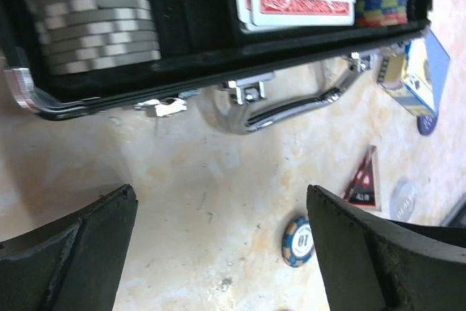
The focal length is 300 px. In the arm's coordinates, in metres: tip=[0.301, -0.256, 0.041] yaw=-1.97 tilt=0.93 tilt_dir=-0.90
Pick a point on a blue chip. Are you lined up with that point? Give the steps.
Blue chip: pixel (297, 238)
Spot straight below the gripper: (192, 183)
Error right in the picture ~ 0.090 m
Error up in the picture ~ -0.052 m
Picture right, in the arm's axes = (cos(yaw), sin(yaw)) = (cos(-1.97), sin(-1.97)) = (-0.389, -0.921)
Picture up, in the arm's axes = (-sin(yaw), cos(yaw)) = (0.921, -0.389)
Move = error right * picture right + error up * picture up = 0.090 * (-0.389, -0.921) + (-0.052) * (0.921, -0.389) = (-0.083, -0.063) m
Goal = tip + move = (0.301, -0.256) + (-0.083, -0.063) = (0.218, -0.319) m
Distance to move = sqrt((-0.083)**2 + (-0.063)**2) = 0.104 m
Lined up (within 0.02 m)? 0.104 >= 0.02, so no
